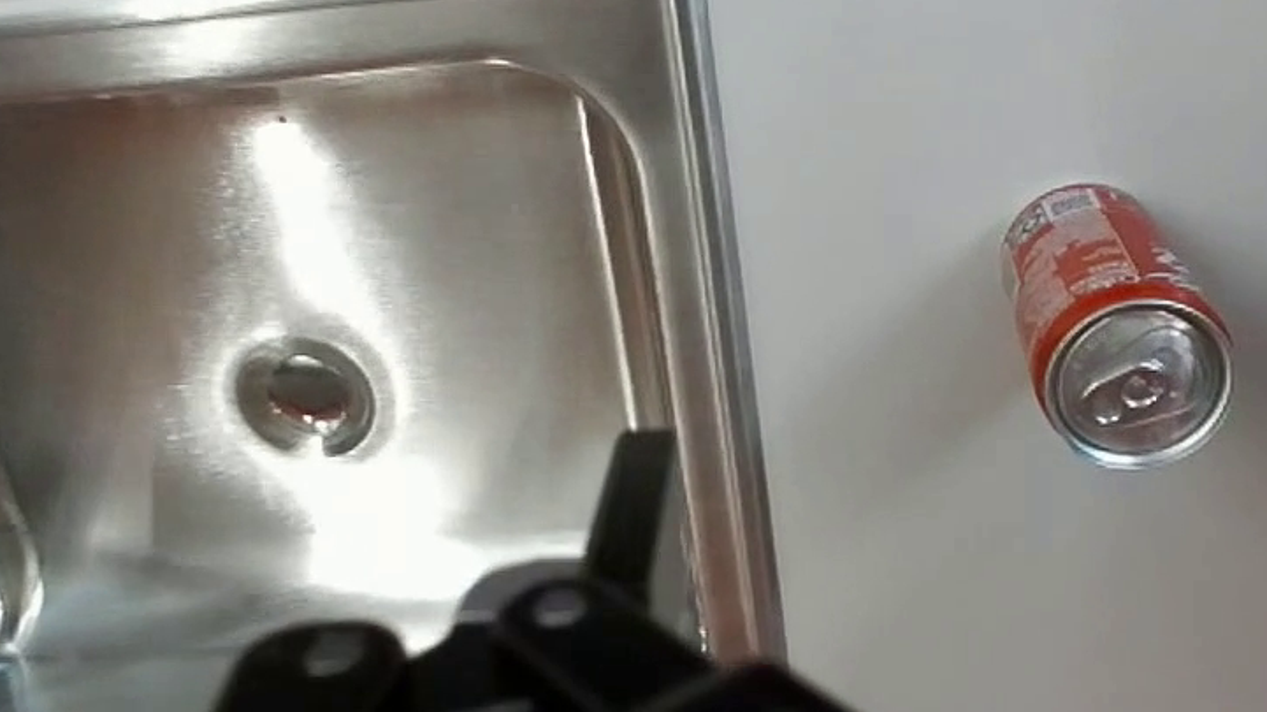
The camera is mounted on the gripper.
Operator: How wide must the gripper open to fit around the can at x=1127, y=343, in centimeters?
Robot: 5 centimeters wide.
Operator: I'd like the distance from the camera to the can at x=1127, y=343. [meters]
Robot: Looks like 0.37 meters.
